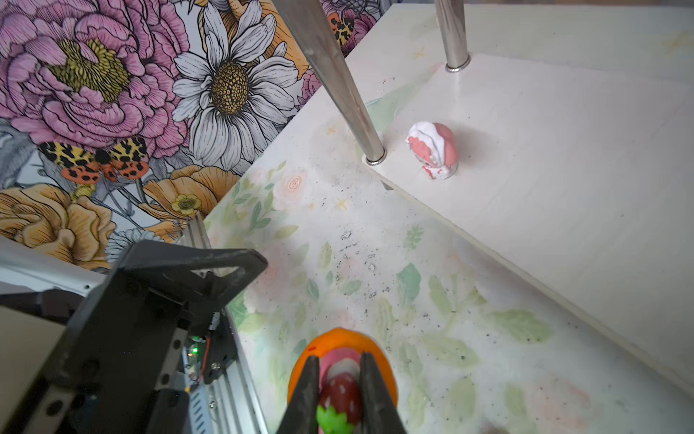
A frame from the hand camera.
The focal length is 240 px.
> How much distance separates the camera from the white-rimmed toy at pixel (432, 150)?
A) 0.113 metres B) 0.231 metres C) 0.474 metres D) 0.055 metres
B) 0.231 metres
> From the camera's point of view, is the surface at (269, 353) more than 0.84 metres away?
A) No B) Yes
A) No
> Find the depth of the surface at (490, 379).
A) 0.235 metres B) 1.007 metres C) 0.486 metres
A) 0.235 metres
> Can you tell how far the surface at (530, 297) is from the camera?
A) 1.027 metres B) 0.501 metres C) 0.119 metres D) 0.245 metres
D) 0.245 metres
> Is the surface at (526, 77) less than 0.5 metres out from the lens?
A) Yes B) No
A) Yes
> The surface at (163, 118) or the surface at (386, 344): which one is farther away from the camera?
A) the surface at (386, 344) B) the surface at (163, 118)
B) the surface at (163, 118)
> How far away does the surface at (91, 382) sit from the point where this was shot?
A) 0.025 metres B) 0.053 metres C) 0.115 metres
C) 0.115 metres
